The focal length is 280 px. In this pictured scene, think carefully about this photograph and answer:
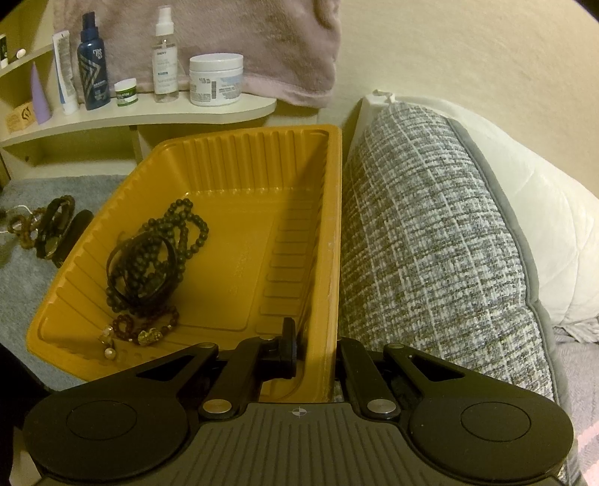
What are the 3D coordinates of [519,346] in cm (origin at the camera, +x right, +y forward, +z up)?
(12.0, 11.3, -4.8)

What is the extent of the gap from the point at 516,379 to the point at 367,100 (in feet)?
1.15

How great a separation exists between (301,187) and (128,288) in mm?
195

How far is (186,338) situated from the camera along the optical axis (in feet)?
0.61

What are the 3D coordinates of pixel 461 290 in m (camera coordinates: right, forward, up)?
(0.093, 0.141, -0.018)

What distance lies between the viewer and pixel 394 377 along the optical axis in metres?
0.07

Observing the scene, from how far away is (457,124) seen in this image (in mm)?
196

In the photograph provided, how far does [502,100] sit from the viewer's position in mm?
306

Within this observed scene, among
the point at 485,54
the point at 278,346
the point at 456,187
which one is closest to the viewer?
the point at 278,346

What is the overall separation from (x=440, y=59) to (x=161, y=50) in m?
0.36

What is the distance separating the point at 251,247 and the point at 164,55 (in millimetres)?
249

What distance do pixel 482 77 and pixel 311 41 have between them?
26.4cm

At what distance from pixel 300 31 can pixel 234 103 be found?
0.380 feet

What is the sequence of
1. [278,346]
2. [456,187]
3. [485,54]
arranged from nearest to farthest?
[278,346]
[456,187]
[485,54]

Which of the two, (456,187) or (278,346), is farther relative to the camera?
(456,187)

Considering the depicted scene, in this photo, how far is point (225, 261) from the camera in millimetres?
233

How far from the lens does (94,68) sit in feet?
0.75

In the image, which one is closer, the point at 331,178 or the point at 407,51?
the point at 331,178

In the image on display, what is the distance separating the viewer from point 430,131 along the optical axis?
0.19 m

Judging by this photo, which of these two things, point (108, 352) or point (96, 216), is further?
point (96, 216)

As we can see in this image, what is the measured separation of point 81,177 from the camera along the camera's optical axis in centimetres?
30.9

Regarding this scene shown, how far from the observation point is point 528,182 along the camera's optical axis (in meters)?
0.24

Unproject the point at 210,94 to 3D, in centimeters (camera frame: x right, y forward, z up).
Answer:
(-9.6, 25.6, 17.8)
